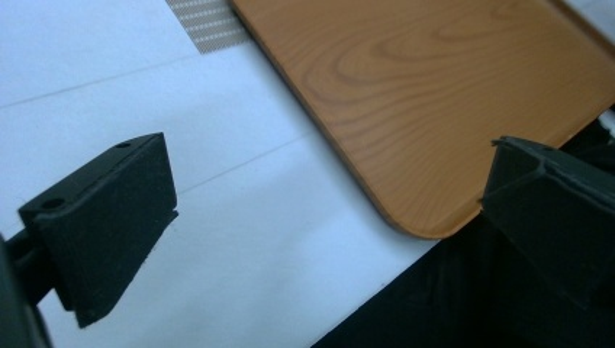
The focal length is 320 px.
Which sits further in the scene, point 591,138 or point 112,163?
point 591,138

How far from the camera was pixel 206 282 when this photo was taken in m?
0.161

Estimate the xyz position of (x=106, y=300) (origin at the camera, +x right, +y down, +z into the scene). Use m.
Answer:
(-0.041, 0.026, 0.064)

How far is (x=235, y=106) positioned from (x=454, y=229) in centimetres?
16.3

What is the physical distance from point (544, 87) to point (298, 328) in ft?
1.045

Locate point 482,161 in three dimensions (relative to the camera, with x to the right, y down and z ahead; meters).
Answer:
(0.134, -0.010, 0.241)

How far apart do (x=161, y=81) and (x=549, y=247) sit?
218 mm

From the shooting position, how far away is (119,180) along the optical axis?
0.217ft

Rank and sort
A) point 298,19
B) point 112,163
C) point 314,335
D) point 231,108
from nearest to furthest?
point 112,163 → point 314,335 → point 231,108 → point 298,19

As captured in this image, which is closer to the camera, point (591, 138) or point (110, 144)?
point (110, 144)

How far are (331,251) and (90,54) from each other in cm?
19.8

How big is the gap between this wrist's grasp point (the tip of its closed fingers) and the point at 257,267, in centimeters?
8.9

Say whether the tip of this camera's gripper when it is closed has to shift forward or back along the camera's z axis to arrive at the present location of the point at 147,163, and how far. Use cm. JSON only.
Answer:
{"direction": "back", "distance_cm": 3.2}

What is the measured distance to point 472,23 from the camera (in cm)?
31.9

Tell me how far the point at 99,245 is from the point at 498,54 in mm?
361

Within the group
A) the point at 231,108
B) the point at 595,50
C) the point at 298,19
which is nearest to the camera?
the point at 231,108

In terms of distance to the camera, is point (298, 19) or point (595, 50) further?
point (595, 50)

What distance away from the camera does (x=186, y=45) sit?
0.741ft

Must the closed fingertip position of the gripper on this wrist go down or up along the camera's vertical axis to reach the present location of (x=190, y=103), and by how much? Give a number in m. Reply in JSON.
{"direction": "up", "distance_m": 0.042}

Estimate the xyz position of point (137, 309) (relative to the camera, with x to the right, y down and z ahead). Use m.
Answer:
(-0.081, 0.064, 0.148)

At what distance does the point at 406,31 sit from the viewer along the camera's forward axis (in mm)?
288

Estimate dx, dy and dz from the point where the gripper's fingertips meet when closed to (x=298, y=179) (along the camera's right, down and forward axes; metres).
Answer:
(-0.011, 0.008, 0.093)

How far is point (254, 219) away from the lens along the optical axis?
18.2 cm

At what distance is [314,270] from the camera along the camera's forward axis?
0.177m

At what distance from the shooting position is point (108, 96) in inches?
7.58

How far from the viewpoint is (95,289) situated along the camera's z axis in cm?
6.1
